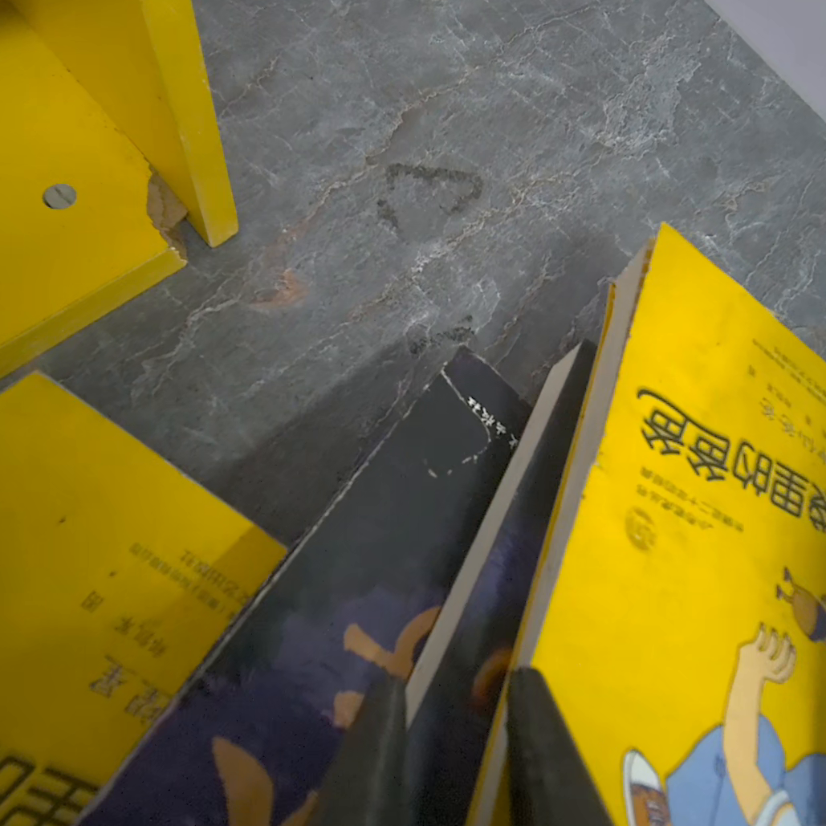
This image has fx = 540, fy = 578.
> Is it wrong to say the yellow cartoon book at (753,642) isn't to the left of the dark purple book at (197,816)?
no
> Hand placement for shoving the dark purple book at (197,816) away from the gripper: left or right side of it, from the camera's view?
right
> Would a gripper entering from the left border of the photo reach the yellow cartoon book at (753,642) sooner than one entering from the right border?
no
